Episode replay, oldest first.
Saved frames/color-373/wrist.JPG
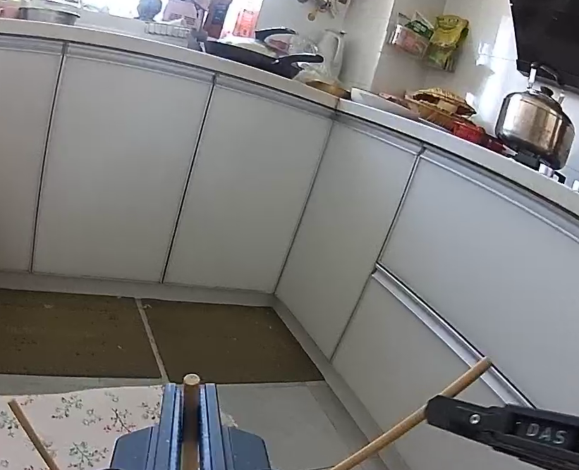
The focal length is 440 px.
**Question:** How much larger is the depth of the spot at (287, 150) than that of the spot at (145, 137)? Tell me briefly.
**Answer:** 21 cm more distance.

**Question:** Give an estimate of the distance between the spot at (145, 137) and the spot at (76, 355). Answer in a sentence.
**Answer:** That's roughly 60 cm.

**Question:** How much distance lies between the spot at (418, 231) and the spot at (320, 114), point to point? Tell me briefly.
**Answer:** Roughly 50 cm in a straight line.

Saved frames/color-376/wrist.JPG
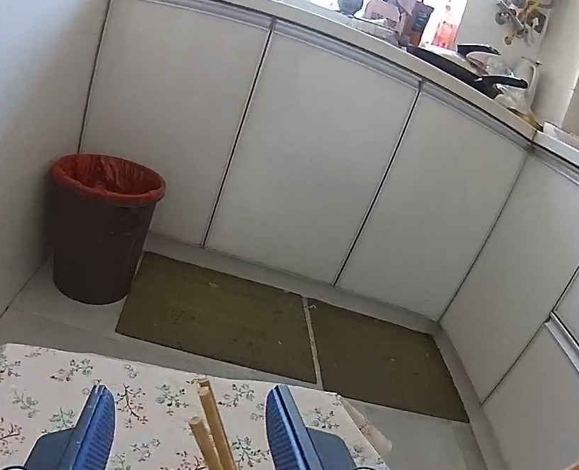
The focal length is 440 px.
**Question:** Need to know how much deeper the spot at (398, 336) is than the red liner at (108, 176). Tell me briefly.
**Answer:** Close to 34 cm.

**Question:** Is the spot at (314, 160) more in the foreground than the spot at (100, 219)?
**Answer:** No.

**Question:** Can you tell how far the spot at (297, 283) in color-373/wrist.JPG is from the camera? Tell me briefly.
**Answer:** Estimated at 140 cm.

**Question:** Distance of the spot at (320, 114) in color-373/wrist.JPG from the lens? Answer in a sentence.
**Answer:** I'd estimate 130 cm.

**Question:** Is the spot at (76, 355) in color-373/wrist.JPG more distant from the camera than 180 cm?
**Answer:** No.

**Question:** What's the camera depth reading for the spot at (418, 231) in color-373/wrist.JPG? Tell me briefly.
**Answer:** Somewhere near 100 cm.

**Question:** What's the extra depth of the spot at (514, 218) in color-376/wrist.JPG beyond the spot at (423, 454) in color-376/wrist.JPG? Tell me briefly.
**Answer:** 23 cm behind.

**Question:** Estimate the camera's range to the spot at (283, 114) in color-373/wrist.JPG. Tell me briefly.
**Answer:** 124 cm.

